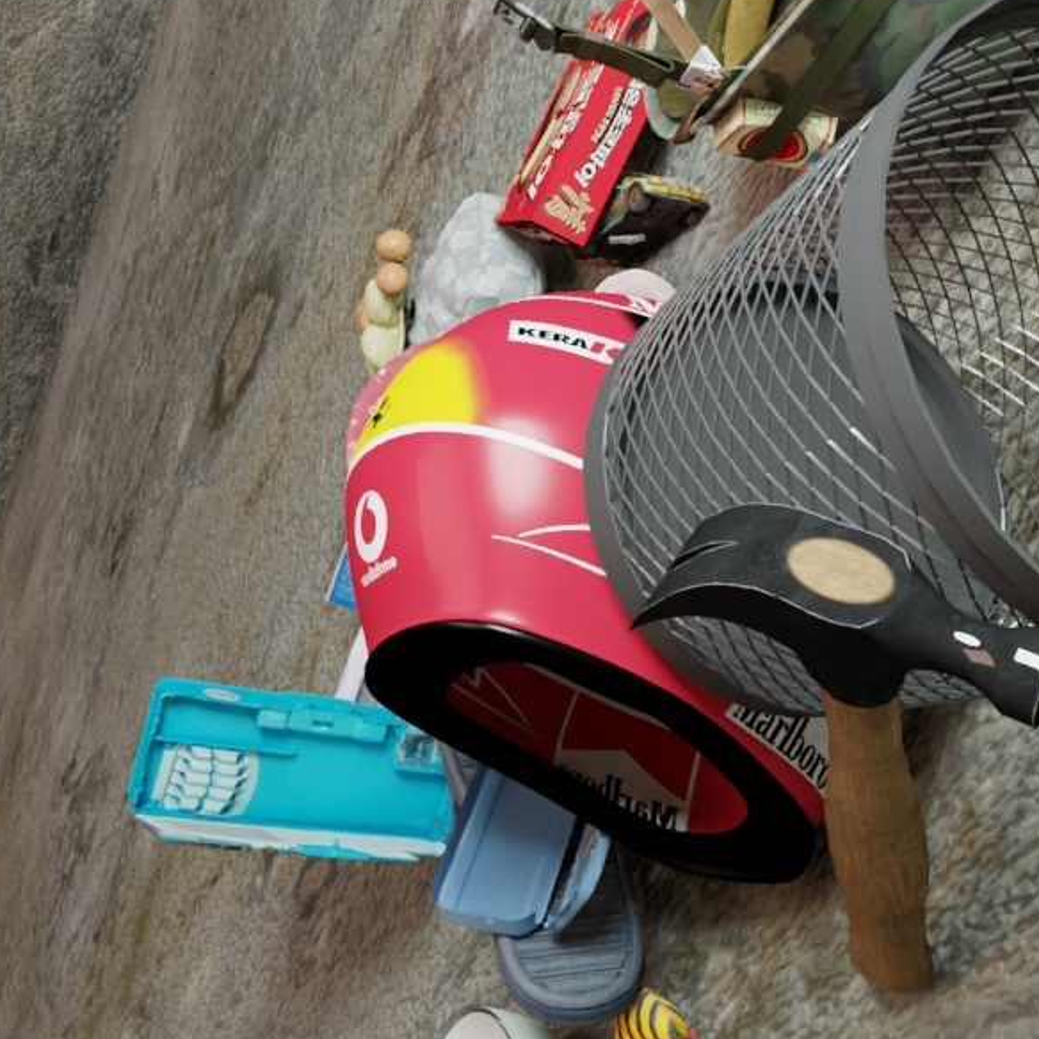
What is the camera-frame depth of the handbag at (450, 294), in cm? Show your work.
Edge pixels: (360, 348), (539, 262)
Actual span across the line of sight ≈ 14.3 cm
Span in pixels = √((539 − 360)² + (348 − 262)²) = 199 px
Focal length ≈ 1630 px
Depth = focal length × actual span ÷ span in pixels = 1630 × 14.3 ÷ 199 = 117.1 cm
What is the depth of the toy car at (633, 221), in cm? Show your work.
Edge pixels: (574, 255), (709, 202)
Actual span across the line of sight ≈ 8.9 cm
Span in pixels = √((709 − 574)² + (255 − 202)²) = 145 px
Depth = focal length × actual span ÷ span in pixels = 1630 × 8.9 ÷ 145 = 100.0 cm
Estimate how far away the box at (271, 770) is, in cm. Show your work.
Edge pixels: (133, 755), (449, 790)
Actual span across the line of sight ≈ 21.0 cm
Span in pixels = √((449 − 133)² + (790 − 755)²) = 318 px
Depth = focal length × actual span ÷ span in pixels = 1630 × 21.0 ÷ 318 = 107.6 cm
